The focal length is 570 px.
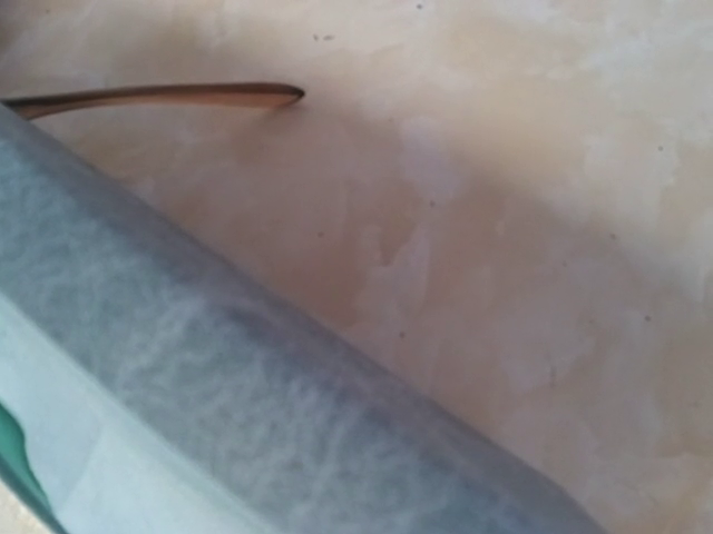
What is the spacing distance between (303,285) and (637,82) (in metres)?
0.108

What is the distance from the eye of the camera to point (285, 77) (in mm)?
159

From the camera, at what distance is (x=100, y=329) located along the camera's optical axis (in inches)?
2.46

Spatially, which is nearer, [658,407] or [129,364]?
[129,364]

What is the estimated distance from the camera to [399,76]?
0.507 feet

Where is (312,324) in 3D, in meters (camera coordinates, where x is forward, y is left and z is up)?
(0.138, 0.009, -0.014)

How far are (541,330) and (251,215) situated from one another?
8.2 cm

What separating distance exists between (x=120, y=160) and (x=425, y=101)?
91mm

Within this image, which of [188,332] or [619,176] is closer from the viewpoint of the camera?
[188,332]

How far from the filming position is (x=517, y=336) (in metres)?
0.137

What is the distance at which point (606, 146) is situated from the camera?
0.143 m

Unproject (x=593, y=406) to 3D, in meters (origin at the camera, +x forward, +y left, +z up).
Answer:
(0.131, -0.060, -0.034)

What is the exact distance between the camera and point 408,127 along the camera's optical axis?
0.497 ft

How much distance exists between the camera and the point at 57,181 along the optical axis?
0.068m

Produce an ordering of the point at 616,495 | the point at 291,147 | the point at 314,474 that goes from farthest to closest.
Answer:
the point at 291,147
the point at 616,495
the point at 314,474

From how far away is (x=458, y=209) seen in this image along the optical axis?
145mm

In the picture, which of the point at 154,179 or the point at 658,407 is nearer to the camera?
the point at 658,407

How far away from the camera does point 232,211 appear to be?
154 mm

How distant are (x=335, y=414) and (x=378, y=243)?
3.61 inches

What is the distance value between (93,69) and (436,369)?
142mm

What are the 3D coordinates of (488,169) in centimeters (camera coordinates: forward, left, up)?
(14.6, -3.6, 2.6)

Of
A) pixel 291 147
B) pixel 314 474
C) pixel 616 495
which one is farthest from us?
pixel 291 147

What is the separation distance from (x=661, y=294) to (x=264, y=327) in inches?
4.46
